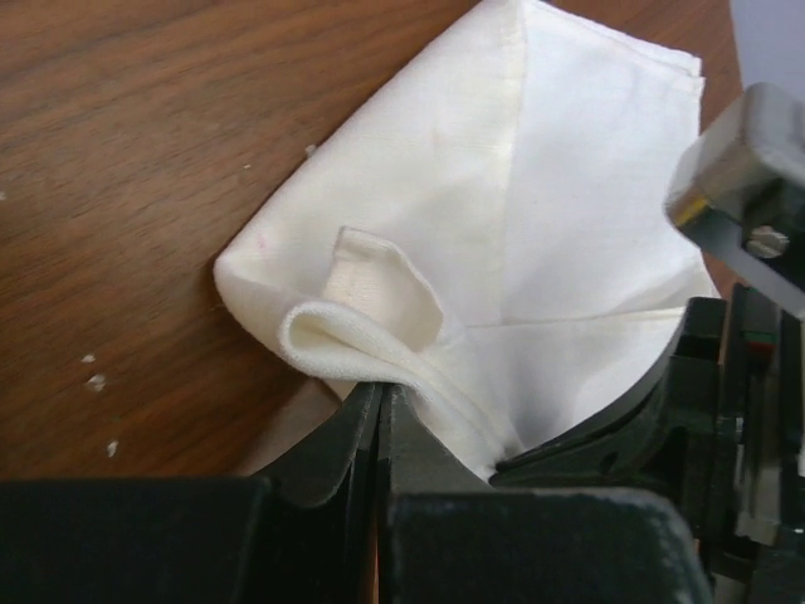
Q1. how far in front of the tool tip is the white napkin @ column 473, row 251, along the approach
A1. 7.2 cm

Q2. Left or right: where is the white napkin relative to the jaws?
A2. right

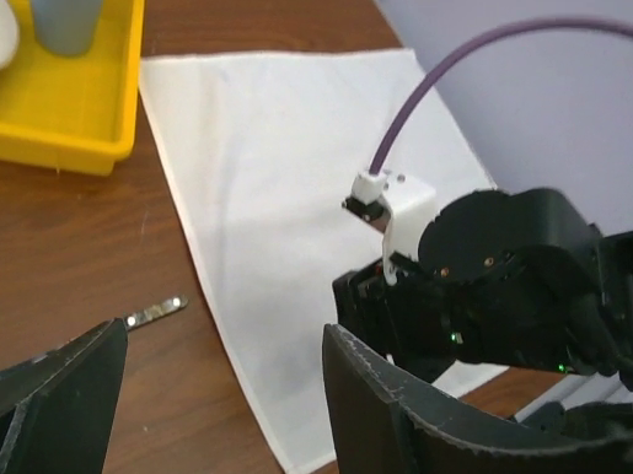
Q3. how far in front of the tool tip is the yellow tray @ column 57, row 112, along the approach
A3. 35.9 cm

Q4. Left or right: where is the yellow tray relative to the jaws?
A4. left

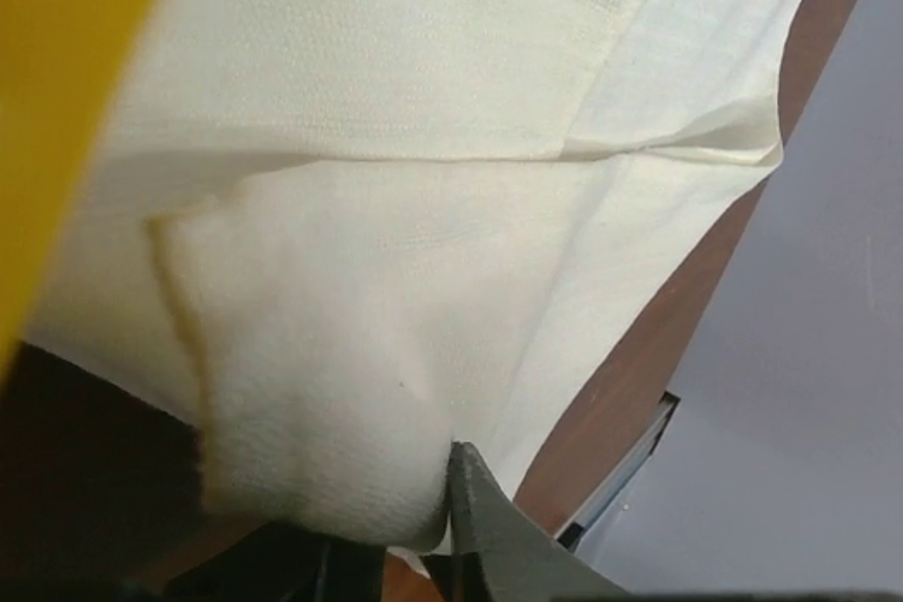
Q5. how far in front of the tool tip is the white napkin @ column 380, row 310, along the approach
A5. 1.2 cm

